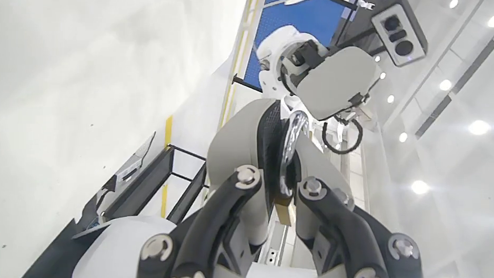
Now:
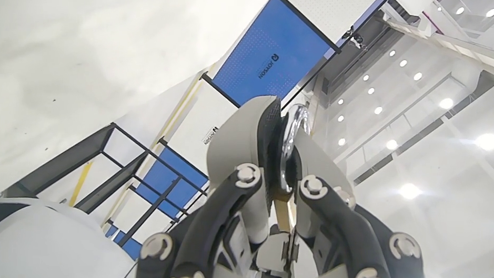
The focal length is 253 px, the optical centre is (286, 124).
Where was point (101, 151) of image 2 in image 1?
[170, 172]
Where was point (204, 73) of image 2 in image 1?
[234, 75]
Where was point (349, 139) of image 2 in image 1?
[397, 94]
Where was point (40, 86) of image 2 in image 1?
[75, 115]
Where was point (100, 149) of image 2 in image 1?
[169, 171]
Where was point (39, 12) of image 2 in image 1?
[46, 58]
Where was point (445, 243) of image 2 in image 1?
out of view
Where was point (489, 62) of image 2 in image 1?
out of view
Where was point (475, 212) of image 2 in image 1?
out of view
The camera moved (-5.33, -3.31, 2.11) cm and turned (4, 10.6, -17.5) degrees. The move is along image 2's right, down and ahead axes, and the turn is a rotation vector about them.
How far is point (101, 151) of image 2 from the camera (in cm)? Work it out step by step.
Match in image 1: (170, 172)
Lens distortion: too large to triangulate
Depth by eye ≈ 228.5 cm
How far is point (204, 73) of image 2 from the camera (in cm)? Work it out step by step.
Match in image 1: (234, 75)
Lens distortion: small
With the camera's turn undone = (234, 75) rotated by (-4, -10.6, 17.5) degrees = (200, 70)
Disparity in x = 200 - 204 = -4 px, too small to triangulate
Depth by eye ≈ 370.4 cm
